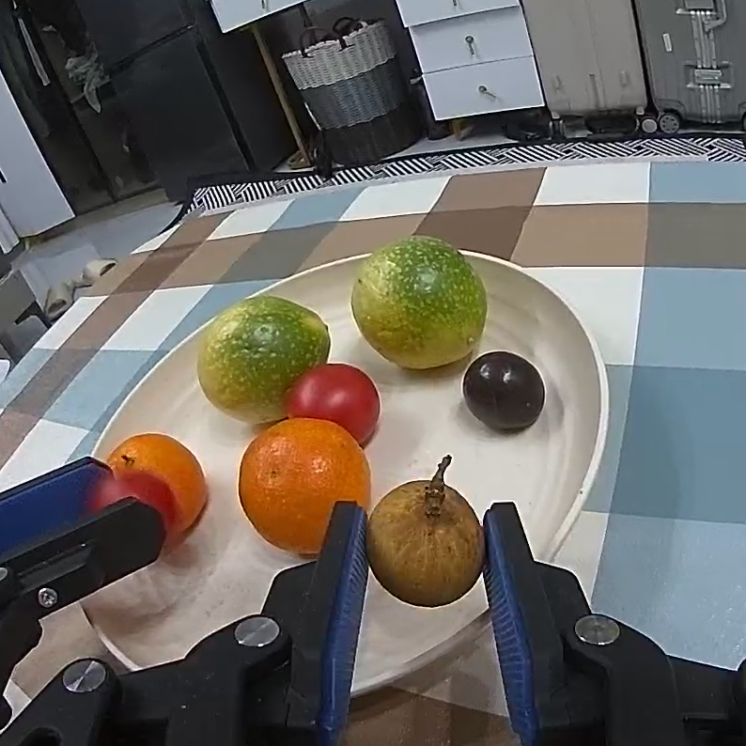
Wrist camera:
### If the dark plum-like fruit at pixel (502, 387) were pushed directly toward the centre of the photo, which way would it move in the image, right or left?
left

### Scanning the photo from left to right, which object comes up first: the red tomato at pixel (330, 391) or the dark plum-like fruit at pixel (502, 387)?
the red tomato

